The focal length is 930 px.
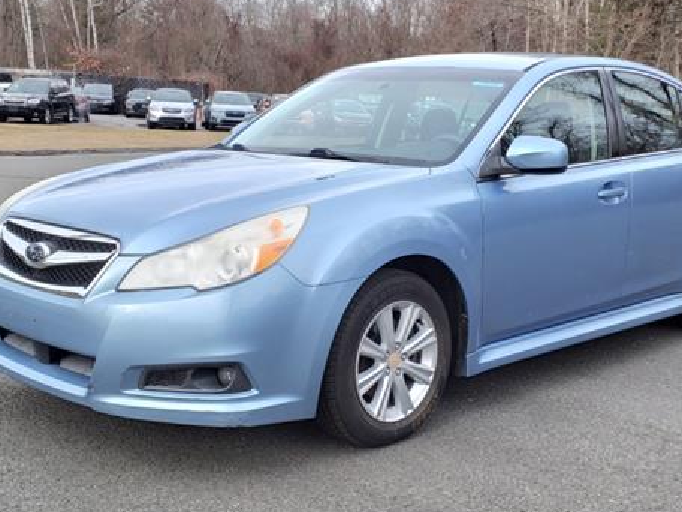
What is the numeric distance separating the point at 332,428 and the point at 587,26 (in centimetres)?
3273

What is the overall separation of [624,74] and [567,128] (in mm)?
781

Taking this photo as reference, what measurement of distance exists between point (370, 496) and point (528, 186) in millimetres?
1785

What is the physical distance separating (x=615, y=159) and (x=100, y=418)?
3003 millimetres

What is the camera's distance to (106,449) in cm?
386

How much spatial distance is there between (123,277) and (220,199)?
520mm

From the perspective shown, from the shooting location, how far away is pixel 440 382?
13.6 feet

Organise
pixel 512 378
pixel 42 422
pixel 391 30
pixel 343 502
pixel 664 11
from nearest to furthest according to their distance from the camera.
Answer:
pixel 343 502 < pixel 42 422 < pixel 512 378 < pixel 664 11 < pixel 391 30

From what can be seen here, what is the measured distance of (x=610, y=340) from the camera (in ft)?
18.8

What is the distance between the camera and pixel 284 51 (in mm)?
71934

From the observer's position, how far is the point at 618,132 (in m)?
5.14

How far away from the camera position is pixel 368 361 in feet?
12.6

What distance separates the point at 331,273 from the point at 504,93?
1.59 metres

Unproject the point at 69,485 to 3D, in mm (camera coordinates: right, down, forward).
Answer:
(-1028, 870, 3516)

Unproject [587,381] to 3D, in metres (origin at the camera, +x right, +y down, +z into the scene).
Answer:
(1.31, 0.67, 4.90)

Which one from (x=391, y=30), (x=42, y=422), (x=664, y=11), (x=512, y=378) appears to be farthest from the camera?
(x=391, y=30)

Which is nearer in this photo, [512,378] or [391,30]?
[512,378]

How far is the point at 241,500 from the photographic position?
3410 millimetres

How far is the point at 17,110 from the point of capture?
3333 centimetres

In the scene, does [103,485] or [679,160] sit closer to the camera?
[103,485]

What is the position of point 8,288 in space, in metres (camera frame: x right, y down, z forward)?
(-1.39, 0.13, 3.90)

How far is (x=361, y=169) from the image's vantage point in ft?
13.7
